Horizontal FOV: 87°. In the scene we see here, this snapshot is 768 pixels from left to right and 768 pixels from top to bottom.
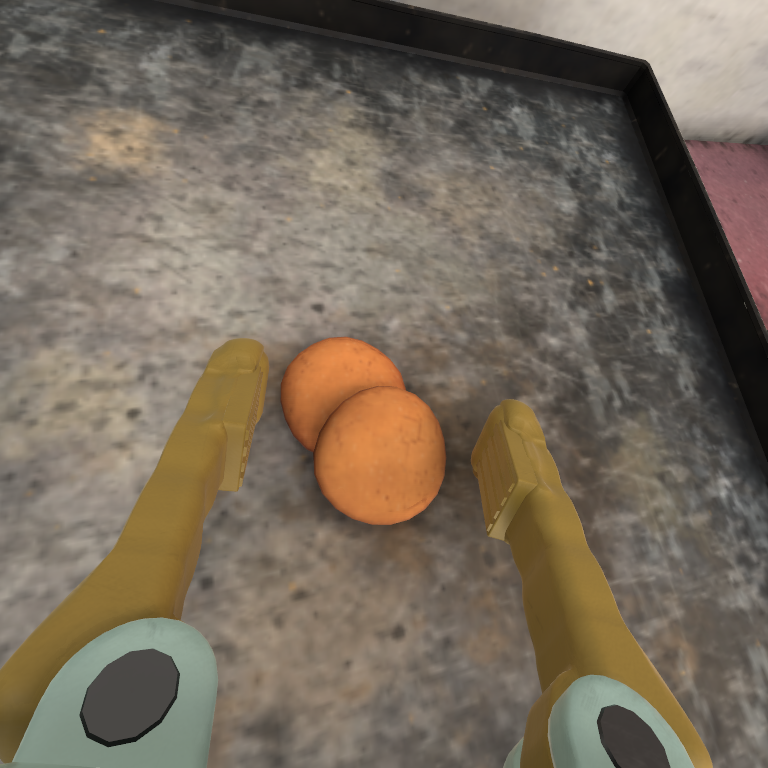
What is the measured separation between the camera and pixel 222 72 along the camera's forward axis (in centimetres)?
20.2

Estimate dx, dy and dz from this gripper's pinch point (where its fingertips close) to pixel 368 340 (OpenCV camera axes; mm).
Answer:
(-4, -27, 31)

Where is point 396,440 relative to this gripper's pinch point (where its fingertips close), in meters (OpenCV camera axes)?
(0.006, 0.010, -0.002)

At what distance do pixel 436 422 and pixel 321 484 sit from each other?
0.04 metres

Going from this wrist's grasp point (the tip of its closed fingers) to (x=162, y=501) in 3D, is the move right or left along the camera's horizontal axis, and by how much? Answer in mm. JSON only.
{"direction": "left", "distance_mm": 37}

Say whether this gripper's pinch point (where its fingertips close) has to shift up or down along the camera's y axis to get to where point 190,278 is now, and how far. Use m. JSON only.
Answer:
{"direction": "up", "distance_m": 0.050}

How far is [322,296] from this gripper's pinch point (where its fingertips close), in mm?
61

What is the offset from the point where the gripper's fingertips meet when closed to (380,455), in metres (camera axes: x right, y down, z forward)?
(0.001, 0.015, -0.004)

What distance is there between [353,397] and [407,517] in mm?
45

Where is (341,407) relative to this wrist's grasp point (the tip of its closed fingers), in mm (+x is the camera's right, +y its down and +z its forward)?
(-12, -1, -1)

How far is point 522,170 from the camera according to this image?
22.4cm

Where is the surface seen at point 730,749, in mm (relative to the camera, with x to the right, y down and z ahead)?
(120, 126, 140)

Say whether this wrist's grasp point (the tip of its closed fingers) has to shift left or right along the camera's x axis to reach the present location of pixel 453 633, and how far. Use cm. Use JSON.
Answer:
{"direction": "right", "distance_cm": 2.5}

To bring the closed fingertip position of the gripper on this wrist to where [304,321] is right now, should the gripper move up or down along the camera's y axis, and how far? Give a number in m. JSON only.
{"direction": "up", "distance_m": 0.034}

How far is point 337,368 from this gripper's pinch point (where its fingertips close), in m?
0.02

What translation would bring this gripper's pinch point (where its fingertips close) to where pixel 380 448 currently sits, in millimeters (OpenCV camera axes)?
(1, 12, -4)

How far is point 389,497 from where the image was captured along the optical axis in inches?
5.20

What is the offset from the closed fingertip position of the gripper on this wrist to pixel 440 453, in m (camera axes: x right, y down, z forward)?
(0.022, 0.016, 0.006)

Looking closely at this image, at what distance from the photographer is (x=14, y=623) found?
112 mm

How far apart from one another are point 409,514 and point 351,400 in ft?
0.14
